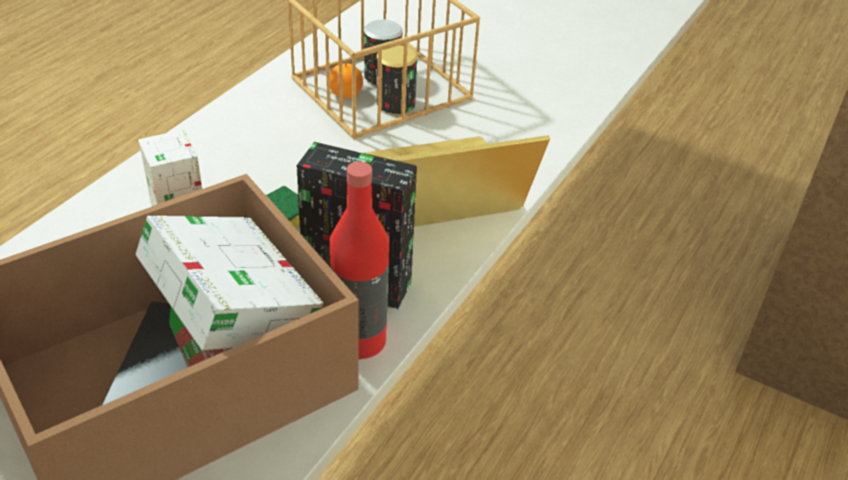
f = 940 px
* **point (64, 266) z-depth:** 1.2 meters.
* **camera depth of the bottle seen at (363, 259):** 1.2 meters.
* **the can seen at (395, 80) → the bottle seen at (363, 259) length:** 0.6 meters.
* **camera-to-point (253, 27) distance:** 3.5 meters.
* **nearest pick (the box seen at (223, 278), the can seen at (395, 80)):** The box.
